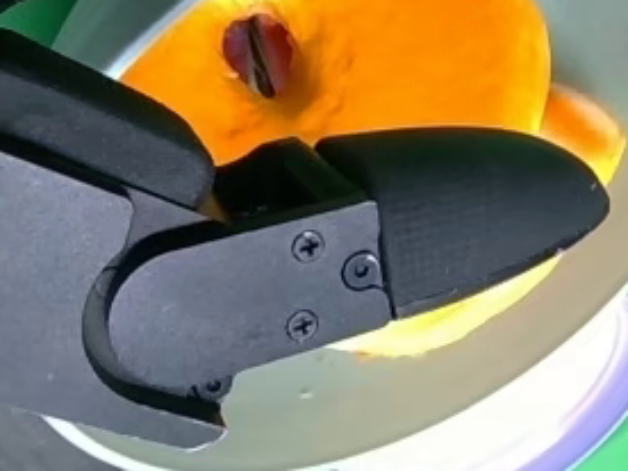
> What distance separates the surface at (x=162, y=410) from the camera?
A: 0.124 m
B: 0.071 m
A
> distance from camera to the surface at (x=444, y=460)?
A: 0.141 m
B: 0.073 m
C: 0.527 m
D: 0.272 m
C
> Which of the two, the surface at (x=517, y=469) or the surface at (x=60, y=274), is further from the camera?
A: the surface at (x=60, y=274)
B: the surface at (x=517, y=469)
B
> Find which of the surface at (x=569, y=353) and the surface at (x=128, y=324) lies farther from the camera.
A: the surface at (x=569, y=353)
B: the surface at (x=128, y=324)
A
